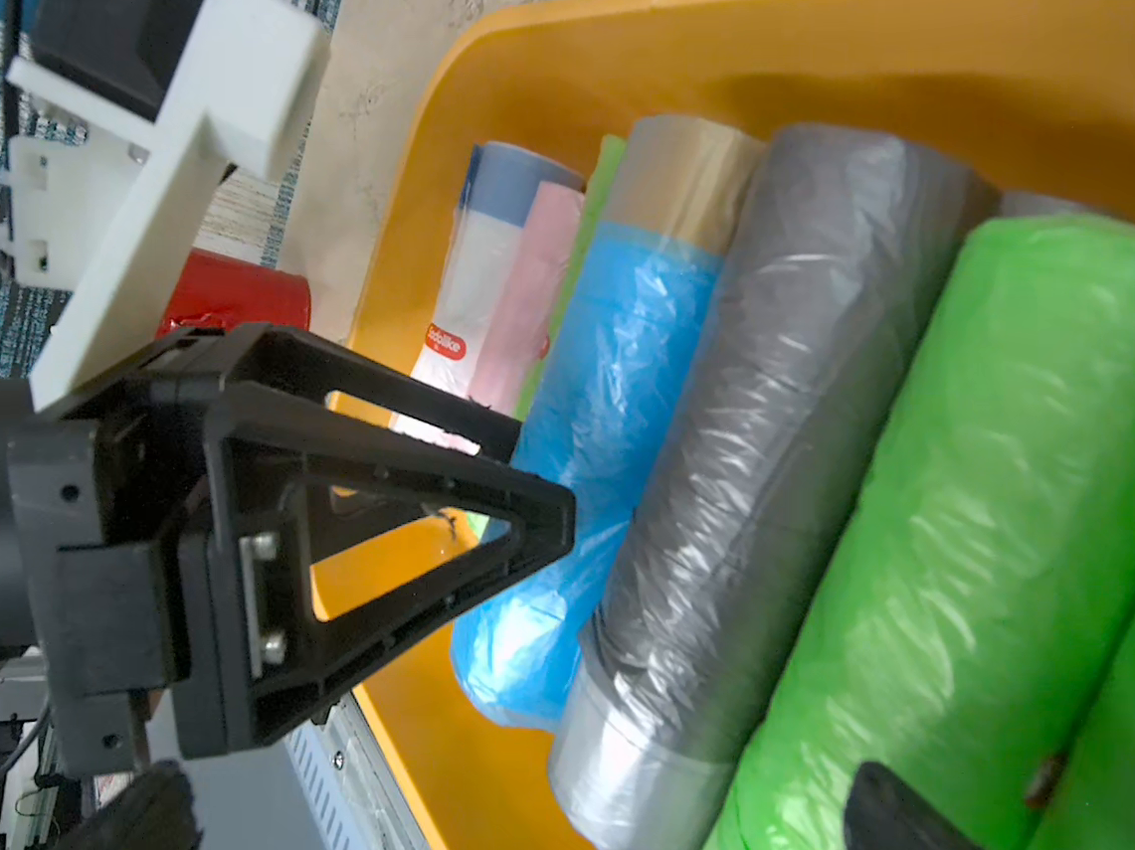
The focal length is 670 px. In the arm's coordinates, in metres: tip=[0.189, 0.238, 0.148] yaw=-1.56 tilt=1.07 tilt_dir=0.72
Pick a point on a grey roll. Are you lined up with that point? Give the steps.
Grey roll: pixel (862, 209)
Where the gripper would land if it went straight down: (750, 745)
Offset right in the image ~ 0.036 m
Offset up in the image ~ 0.091 m
Image right, in the arm's axes = (cos(yaw), sin(yaw)) = (cos(-1.56), sin(-1.56)) = (0.011, -1.000)
Image up, in the arm's axes = (-sin(yaw), cos(yaw)) = (1.000, 0.011)
Move = offset right * image right + offset up * image up = 0.036 * (0.011, -1.000) + 0.091 * (1.000, 0.011) = (0.091, -0.035) m
Target = tip + move = (0.189, 0.238) + (0.091, -0.035) = (0.280, 0.203) m
Distance to move = sqrt(0.091**2 + (-0.035)**2) = 0.097 m
Lined up (within 0.02 m)? 0.097 >= 0.02, so no
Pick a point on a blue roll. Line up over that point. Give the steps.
Blue roll: pixel (644, 291)
Where the gripper would land if it went straight down: (750, 745)
Offset right in the image ~ -0.017 m
Offset up in the image ~ 0.094 m
Image right, in the arm's axes = (cos(yaw), sin(yaw)) = (cos(-1.56), sin(-1.56)) = (0.011, -1.000)
Image up, in the arm's axes = (-sin(yaw), cos(yaw)) = (1.000, 0.011)
Move = offset right * image right + offset up * image up = -0.017 * (0.011, -1.000) + 0.094 * (1.000, 0.011) = (0.094, 0.018) m
Target = tip + move = (0.189, 0.238) + (0.094, 0.018) = (0.283, 0.256) m
Distance to move = sqrt(0.094**2 + 0.018**2) = 0.096 m
Already lined up (within 0.02 m)? 0.096 >= 0.02, so no
